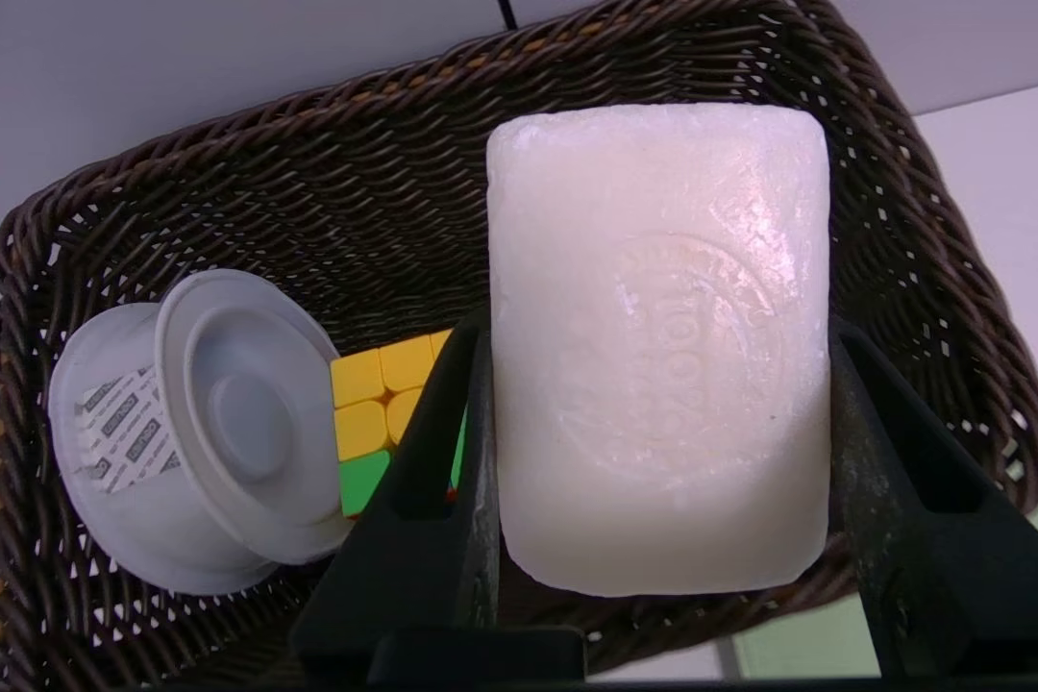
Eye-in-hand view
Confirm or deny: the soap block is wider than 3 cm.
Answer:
yes
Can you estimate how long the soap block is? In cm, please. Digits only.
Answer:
8.8
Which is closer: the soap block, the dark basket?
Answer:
soap block
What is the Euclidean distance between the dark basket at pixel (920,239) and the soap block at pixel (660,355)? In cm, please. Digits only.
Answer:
11.3
